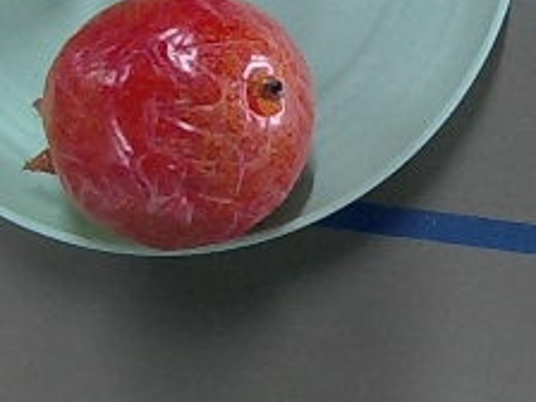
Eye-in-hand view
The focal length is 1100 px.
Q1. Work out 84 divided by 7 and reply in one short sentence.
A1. 84 divided by 7 is 12.

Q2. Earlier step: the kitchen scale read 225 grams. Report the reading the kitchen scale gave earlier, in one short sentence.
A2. The kitchen scale read 225 grams.

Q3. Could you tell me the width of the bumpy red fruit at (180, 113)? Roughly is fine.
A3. 8 centimetres

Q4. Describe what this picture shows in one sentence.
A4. A red pomegranate wrapped in clear plastic sits on a pale green plate on a grey surface with a strip of blue tape.

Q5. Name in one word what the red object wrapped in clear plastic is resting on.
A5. Plate

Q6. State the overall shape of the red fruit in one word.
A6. Round

